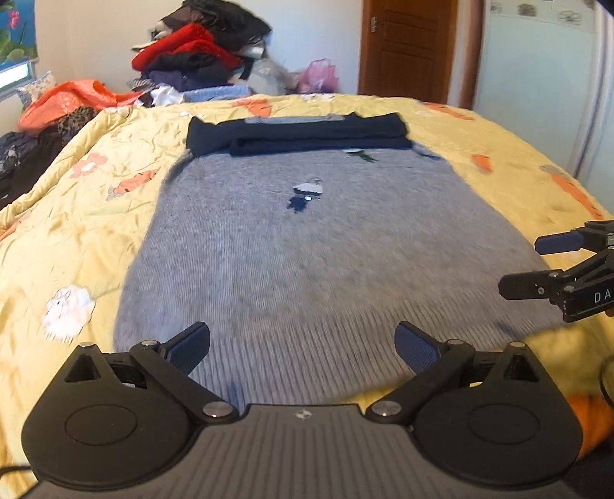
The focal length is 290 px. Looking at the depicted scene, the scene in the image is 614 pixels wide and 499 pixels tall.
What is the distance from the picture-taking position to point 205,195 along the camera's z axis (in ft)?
1.045

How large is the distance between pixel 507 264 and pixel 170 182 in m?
0.406

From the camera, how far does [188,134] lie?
0.448 m

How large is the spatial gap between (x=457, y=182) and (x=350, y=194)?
17.5cm

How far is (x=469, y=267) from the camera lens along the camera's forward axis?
0.772ft

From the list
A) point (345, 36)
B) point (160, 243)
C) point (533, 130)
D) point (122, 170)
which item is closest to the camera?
point (160, 243)

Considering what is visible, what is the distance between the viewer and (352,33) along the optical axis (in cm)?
180.8

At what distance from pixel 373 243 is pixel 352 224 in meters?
0.034

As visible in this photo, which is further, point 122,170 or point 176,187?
point 122,170

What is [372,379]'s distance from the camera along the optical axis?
16.3cm

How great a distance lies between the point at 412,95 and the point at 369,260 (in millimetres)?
2566

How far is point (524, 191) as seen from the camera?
362mm

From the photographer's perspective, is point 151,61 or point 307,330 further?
point 151,61

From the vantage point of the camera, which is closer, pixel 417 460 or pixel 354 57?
pixel 417 460

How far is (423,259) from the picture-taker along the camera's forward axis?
0.799 feet

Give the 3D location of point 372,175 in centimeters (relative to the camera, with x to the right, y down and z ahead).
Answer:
(9.1, -10.5, 36.0)

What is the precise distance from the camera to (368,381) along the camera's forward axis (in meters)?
0.162

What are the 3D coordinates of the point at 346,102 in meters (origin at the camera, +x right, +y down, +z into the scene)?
(0.114, -0.393, 0.658)

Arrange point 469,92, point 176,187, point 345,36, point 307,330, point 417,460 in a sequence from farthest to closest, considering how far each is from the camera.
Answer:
point 345,36
point 469,92
point 176,187
point 307,330
point 417,460

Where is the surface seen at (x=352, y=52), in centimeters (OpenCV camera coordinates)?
(41.2, -168.0, 192.2)

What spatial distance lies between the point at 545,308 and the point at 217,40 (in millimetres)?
1975

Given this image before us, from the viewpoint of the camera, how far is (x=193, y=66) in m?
1.291

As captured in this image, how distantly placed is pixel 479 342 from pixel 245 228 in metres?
0.227
